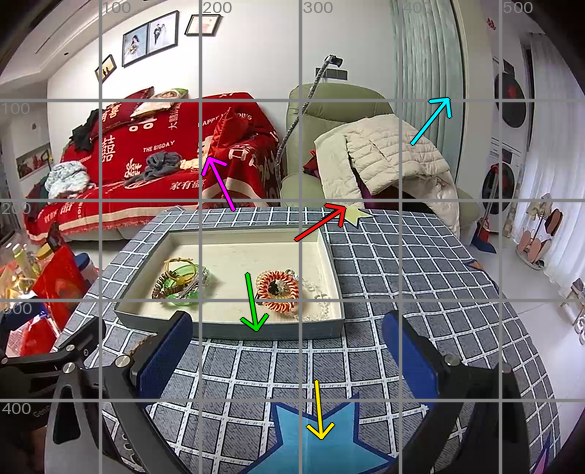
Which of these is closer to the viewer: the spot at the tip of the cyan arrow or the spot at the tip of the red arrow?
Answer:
The spot at the tip of the red arrow is closer to the camera.
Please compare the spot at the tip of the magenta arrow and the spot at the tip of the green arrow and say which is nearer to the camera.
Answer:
It's the spot at the tip of the green arrow.
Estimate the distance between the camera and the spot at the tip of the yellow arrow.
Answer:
Roughly 147 mm from the viewpoint.
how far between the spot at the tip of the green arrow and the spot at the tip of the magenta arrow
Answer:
Approximately 1144 mm.
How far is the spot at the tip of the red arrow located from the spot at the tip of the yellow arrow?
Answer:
About 472 mm, straight-line.
